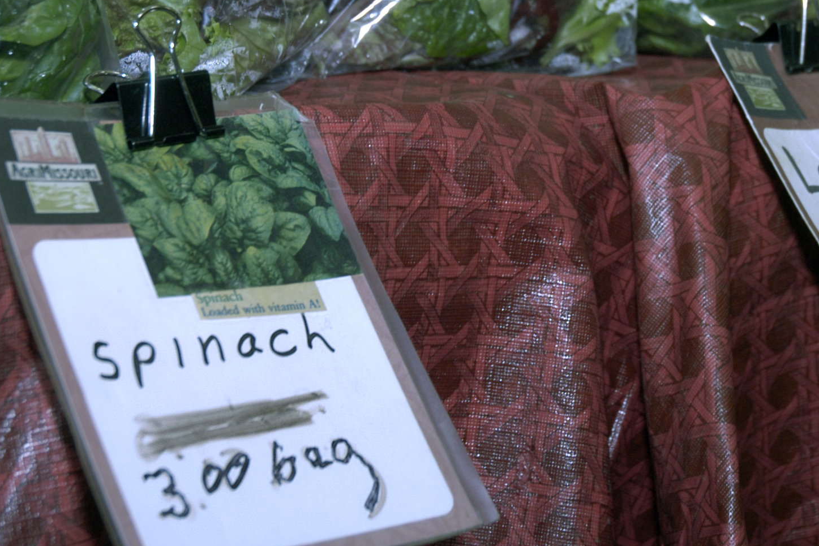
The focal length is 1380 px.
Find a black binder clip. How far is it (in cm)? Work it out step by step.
Position in the image: (161, 97)
Opposite edges: (132, 21), (185, 140)
Span in the image = √((185 − 132)² + (140 − 21)²) = 130 px
Real span ≈ 4.9 cm
Distance from the camera = focal length × real span ÷ span in the image = 1380 × 4.9 ÷ 130 = 52.0 cm
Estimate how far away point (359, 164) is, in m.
0.59
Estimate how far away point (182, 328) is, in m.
0.48
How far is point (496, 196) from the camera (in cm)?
61.4
